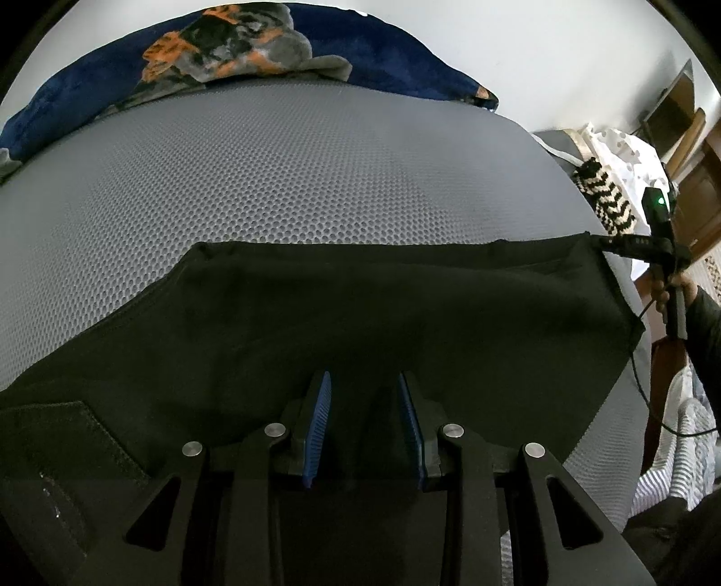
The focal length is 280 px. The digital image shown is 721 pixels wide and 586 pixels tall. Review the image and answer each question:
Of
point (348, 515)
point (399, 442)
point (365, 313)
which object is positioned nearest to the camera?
point (348, 515)

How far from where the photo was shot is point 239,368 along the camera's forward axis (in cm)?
12.1

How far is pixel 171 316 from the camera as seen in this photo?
0.119 m

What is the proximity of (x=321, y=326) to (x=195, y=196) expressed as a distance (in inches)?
5.28

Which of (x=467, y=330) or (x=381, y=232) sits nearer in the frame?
(x=467, y=330)

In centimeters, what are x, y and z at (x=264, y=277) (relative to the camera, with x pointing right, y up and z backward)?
(-5.1, 1.4, -13.9)

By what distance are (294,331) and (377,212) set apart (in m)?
0.111

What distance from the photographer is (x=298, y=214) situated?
177mm

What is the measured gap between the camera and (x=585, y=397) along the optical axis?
0.159m

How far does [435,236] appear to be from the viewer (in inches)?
8.00

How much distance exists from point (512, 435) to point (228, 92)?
437 millimetres

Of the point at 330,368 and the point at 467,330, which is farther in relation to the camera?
the point at 467,330

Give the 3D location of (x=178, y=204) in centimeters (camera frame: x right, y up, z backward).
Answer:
(-12.8, 7.0, -15.5)

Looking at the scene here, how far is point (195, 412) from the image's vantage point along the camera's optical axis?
0.346 feet

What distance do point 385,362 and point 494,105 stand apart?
0.619 meters

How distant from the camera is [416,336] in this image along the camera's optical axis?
149 millimetres

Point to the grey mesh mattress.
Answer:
(292, 171)

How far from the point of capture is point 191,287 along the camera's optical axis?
12.6 cm
